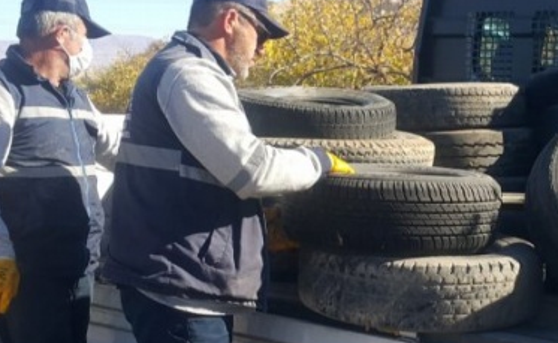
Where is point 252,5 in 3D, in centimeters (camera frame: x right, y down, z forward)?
(-9, -54, 317)

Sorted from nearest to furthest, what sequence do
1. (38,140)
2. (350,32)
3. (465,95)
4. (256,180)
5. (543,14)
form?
(256,180) < (38,140) < (465,95) < (543,14) < (350,32)

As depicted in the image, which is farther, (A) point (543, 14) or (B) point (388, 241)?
(A) point (543, 14)

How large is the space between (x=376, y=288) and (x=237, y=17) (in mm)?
1000

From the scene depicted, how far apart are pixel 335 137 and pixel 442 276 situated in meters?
1.12

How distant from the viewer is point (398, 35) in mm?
12960

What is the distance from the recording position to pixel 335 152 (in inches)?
144

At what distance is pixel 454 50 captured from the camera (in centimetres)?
574

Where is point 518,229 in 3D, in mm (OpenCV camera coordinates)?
(897, 219, 3603)

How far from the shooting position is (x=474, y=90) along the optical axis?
433 centimetres

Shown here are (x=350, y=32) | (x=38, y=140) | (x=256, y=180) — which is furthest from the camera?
(x=350, y=32)

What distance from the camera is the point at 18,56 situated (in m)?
3.68

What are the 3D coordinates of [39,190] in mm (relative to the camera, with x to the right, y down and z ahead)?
(-863, 71, 3611)

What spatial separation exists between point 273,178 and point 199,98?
0.33 m

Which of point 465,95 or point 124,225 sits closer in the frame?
point 124,225

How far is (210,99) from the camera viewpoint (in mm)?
2932

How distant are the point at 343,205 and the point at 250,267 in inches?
13.9

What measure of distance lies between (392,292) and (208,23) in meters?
1.07

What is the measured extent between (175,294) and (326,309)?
457mm

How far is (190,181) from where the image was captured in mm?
3002

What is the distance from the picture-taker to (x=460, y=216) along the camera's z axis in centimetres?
298

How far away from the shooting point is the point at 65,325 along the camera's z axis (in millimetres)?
3603

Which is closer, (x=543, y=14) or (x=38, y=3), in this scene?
(x=38, y=3)
